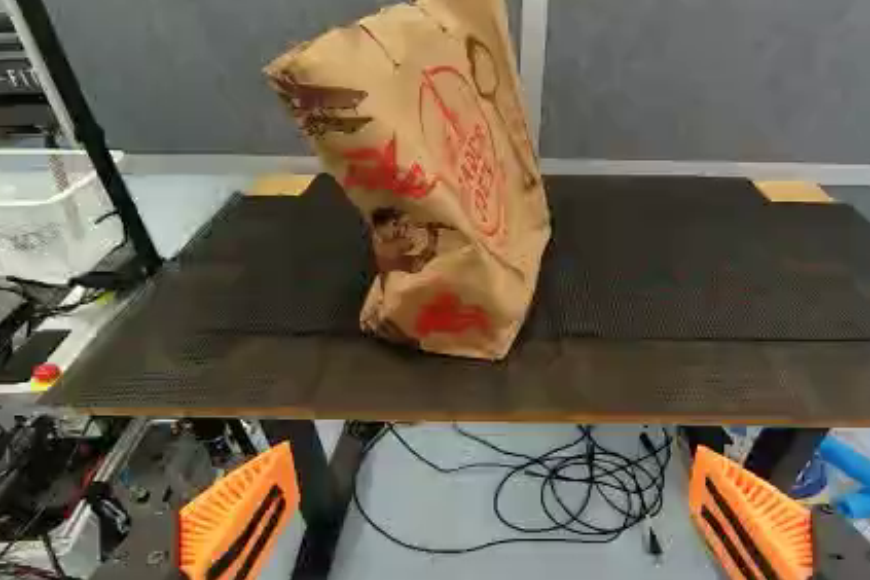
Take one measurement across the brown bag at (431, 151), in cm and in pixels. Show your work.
Physical size ≈ 34.2 cm
Edge pixels: (379, 13), (506, 352)
Apparent size = √((506 - 379)² + (352 - 13)²) = 362 px
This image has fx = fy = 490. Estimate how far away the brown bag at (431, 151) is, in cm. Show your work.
Depth = focal length × physical size / apparent size = 490 × 34.2 / 362 = 46.3 cm
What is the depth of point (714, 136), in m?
0.941
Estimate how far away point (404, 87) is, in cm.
44.8
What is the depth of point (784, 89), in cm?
88.7
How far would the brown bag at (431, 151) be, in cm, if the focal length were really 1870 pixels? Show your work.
Depth = focal length × physical size / apparent size = 1870 × 34.2 / 362 = 176.7 cm
